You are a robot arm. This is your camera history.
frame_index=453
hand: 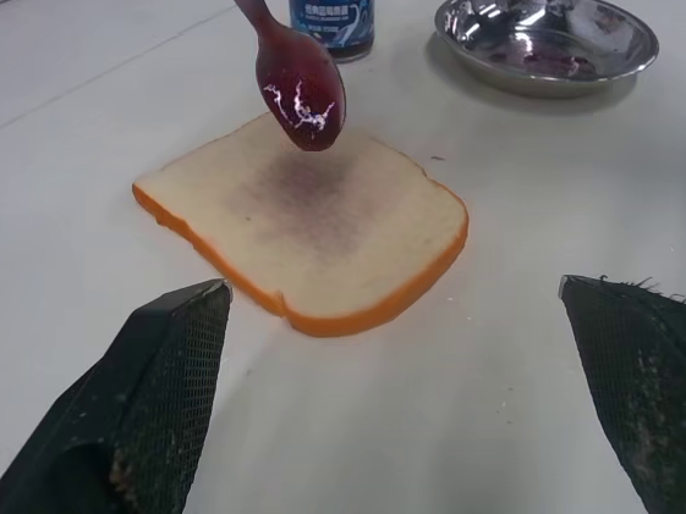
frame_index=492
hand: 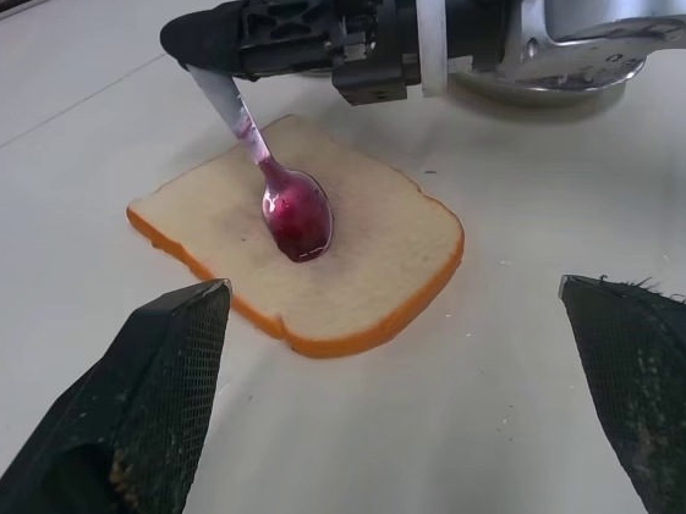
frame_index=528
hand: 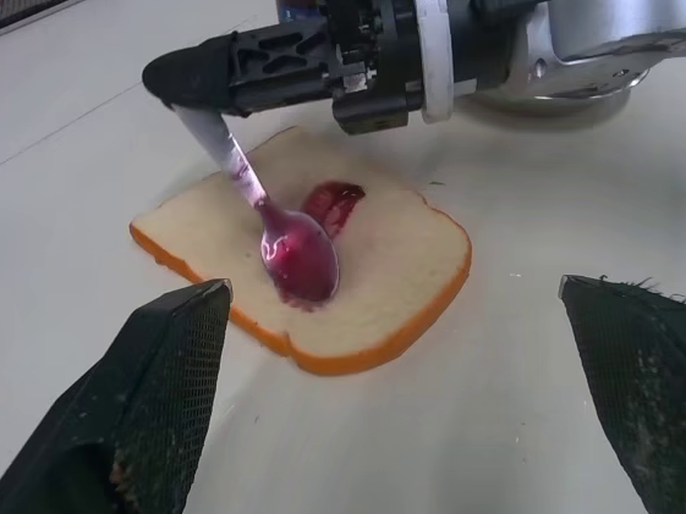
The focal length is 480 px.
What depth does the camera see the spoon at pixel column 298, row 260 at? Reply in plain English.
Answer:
Seen from the camera, the spoon at pixel column 298, row 260 lies at a depth of 18.7 cm.
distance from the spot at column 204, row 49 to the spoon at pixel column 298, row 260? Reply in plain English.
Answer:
The straight-line distance between the spot at column 204, row 49 and the spoon at pixel column 298, row 260 is 9.0 cm.
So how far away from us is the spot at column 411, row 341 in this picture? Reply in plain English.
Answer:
The camera depth at the spot at column 411, row 341 is 18.7 cm.
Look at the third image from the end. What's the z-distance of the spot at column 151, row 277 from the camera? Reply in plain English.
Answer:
The spot at column 151, row 277 appears at a camera distance of 20.1 cm.
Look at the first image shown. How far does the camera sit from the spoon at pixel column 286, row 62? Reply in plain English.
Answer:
The z-distance from the camera to the spoon at pixel column 286, row 62 is 15.4 cm.
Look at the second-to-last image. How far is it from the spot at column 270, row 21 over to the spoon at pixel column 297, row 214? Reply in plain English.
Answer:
Between the spot at column 270, row 21 and the spoon at pixel column 297, row 214, the distance is 7.6 cm.
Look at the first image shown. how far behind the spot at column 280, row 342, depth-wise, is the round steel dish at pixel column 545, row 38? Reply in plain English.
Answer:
Compared with the spot at column 280, row 342, the round steel dish at pixel column 545, row 38 is farther from the lens by 15.8 cm.
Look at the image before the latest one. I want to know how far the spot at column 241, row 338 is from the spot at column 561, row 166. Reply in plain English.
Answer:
The 3D distance between the spot at column 241, row 338 and the spot at column 561, row 166 comes to 18.9 cm.
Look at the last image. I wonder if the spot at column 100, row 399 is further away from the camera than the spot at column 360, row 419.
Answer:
No.
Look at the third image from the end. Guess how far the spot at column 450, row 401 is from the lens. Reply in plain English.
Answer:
The distance from the camera to the spot at column 450, row 401 is 16.5 cm.
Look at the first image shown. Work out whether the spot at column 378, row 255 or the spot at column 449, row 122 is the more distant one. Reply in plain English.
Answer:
From the camera's viewpoint, the farther of the spot at column 378, row 255 and the spot at column 449, row 122 is the spot at column 449, row 122.
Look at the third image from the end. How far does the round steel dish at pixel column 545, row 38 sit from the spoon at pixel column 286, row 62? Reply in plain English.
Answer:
The straight-line distance between the spoon at pixel column 286, row 62 and the round steel dish at pixel column 545, row 38 is 26.6 cm.
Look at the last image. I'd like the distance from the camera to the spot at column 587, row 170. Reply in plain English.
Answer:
The z-distance from the camera to the spot at column 587, row 170 is 25.7 cm.
